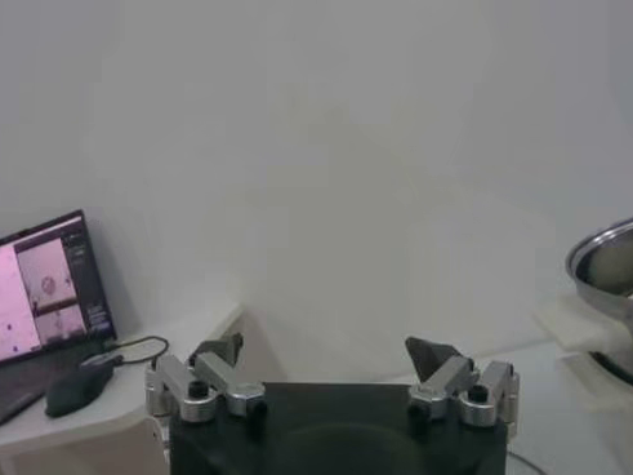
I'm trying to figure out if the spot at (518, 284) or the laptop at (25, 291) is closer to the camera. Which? The spot at (518, 284)
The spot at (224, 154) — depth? 28.9 inches
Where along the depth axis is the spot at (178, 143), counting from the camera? 29.4 inches
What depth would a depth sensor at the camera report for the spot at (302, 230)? 28.9 inches
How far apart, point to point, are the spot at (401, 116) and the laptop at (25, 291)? 31.1 inches
